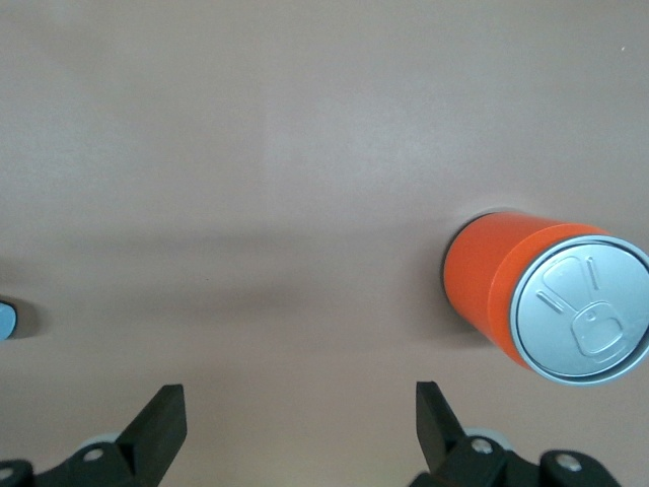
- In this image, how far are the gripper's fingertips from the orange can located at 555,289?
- about 0.346 metres
